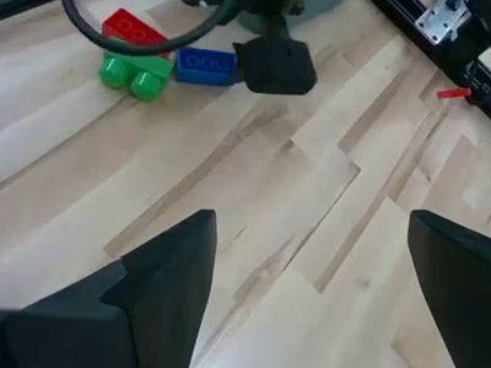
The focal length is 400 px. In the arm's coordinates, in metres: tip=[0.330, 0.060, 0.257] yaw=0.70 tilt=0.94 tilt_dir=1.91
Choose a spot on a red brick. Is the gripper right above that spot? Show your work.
Red brick: at (134, 26)
Going straight down, the gripper lands at: (151, 327)
Gap right in the picture: about -0.064 m
Gap up in the picture: about 0.281 m
Picture right, in the arm's axes = (cos(yaw), sin(yaw)) = (cos(0.70), sin(0.70)) = (0.765, 0.644)
Picture up, in the arm's axes = (-sin(yaw), cos(yaw)) = (-0.644, 0.765)
Move = gap right * picture right + gap up * picture up = -0.064 * (0.765, 0.644) + 0.281 * (-0.644, 0.765) = (-0.230, 0.174) m
Target = tip + move = (0.330, 0.060) + (-0.230, 0.174) = (0.100, 0.234) m
Length of the move = sqrt((-0.230)^2 + 0.174^2) = 0.288 m
Lined up (within 0.02 m)? 0.288 >= 0.02, so no
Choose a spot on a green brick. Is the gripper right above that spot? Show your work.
Green brick: at (134, 71)
Going straight down, the gripper lands at: (151, 327)
Gap right in the picture: about -0.055 m
Gap up in the picture: about 0.224 m
Picture right, in the arm's axes = (cos(yaw), sin(yaw)) = (cos(0.70), sin(0.70)) = (0.765, 0.644)
Picture up, in the arm's axes = (-sin(yaw), cos(yaw)) = (-0.644, 0.765)
Move = gap right * picture right + gap up * picture up = -0.055 * (0.765, 0.644) + 0.224 * (-0.644, 0.765) = (-0.186, 0.136) m
Target = tip + move = (0.330, 0.060) + (-0.186, 0.136) = (0.144, 0.196) m
Length of the move = sqrt((-0.186)^2 + 0.136^2) = 0.230 m
Lined up (within 0.02 m)? 0.230 >= 0.02, so no
